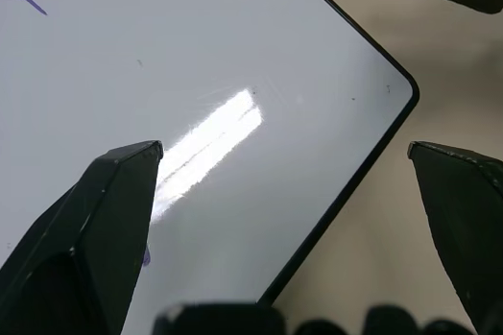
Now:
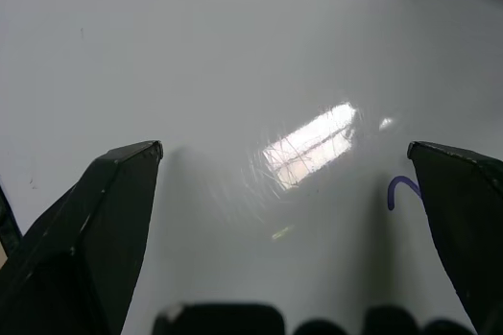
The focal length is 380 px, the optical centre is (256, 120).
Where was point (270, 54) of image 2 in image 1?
[16, 115]
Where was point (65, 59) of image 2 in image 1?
out of view
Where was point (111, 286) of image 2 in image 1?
on the gripper
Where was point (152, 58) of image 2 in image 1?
out of view
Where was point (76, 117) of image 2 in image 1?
out of view
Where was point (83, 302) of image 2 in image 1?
on the gripper
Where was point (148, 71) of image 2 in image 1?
out of view
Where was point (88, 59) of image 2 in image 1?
out of view
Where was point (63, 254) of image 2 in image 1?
on the gripper
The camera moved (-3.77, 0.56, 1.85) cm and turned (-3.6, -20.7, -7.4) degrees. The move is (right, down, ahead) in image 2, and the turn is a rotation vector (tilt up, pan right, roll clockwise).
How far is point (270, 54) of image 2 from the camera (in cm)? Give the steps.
Match in image 1: (16, 115)
Lens distortion: small
Without the rotation = (16, 115) rotated by (3.6, 20.7, 7.4) degrees = (181, 75)
Disparity in x = 181 - 270 = -89 px
Pixels from centre = 181 - 256 = -75 px
Depth = (focal length * move right - pixels from centre * move ahead) / disparity = (380 * (-3.77) - (-75) * 1.85) / (-89) = (-1432.6 - (-138.75)) / (-89) = -1293.85 / (-89) = 14.5 cm
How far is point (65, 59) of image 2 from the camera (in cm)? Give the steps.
Match in image 1: out of view, so can't triangulate
Depth by eye: about 13.1 cm
